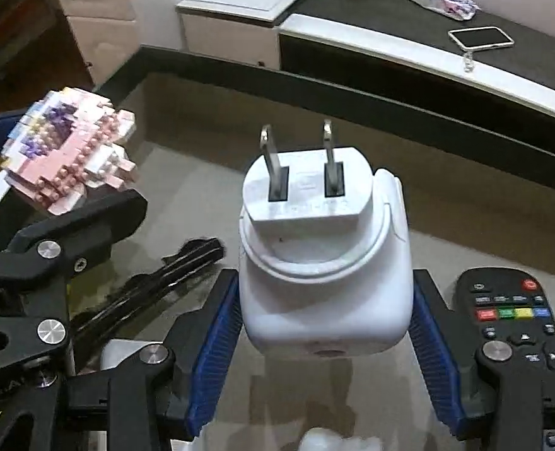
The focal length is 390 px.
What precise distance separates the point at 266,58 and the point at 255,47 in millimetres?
40

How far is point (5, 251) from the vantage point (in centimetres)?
9.0

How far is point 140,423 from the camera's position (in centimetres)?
6.3

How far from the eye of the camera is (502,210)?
0.539 ft

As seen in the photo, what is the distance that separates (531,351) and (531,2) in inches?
41.77

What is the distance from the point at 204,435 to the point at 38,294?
3.50 inches

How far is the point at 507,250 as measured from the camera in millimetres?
170

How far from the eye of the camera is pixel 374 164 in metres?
0.18

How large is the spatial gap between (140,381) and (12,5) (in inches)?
90.84

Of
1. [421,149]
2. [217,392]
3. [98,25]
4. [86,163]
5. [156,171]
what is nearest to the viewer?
[217,392]

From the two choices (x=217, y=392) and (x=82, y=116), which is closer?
(x=217, y=392)

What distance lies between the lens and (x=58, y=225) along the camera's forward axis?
0.10 meters

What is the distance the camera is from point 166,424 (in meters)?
0.07

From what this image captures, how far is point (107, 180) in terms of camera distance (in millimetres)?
129

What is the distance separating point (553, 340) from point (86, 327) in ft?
0.61

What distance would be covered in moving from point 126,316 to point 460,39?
906mm

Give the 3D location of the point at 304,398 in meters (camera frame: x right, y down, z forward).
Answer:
(0.010, 0.071, 0.149)

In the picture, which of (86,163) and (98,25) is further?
(98,25)

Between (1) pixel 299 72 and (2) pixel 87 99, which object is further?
(1) pixel 299 72

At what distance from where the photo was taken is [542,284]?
0.523ft

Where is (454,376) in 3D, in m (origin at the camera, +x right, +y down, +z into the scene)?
(0.035, 0.032, 0.071)

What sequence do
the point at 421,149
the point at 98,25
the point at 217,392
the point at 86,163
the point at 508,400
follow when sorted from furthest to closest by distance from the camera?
the point at 98,25
the point at 421,149
the point at 86,163
the point at 217,392
the point at 508,400

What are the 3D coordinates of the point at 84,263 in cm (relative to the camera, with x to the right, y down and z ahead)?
(-6.0, 1.3, 10.9)
